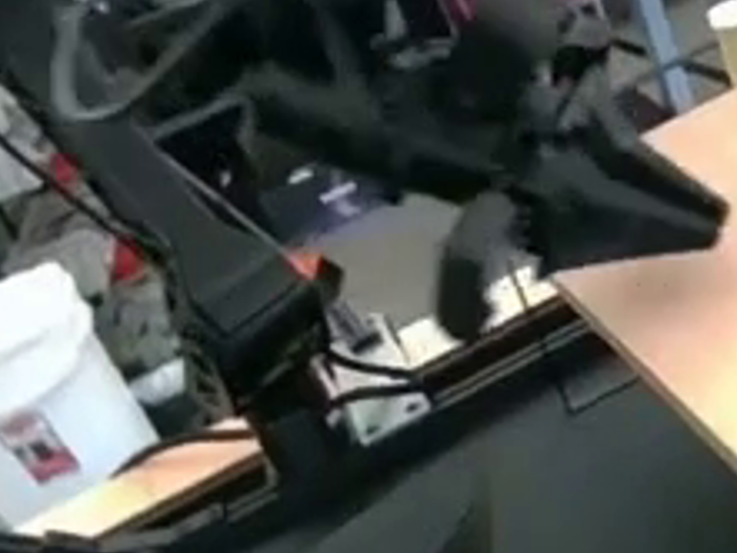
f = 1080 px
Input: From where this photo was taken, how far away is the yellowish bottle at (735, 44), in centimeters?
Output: About 57.6 centimeters from the camera.
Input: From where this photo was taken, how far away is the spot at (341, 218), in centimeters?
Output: About 374.5 centimeters from the camera.
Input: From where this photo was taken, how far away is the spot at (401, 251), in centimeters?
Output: About 332.8 centimeters from the camera.
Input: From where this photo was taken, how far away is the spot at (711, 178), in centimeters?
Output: About 53.2 centimeters from the camera.
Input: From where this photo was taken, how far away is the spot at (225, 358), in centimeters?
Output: About 66.6 centimeters from the camera.
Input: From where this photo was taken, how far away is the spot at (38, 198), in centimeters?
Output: About 288.5 centimeters from the camera.
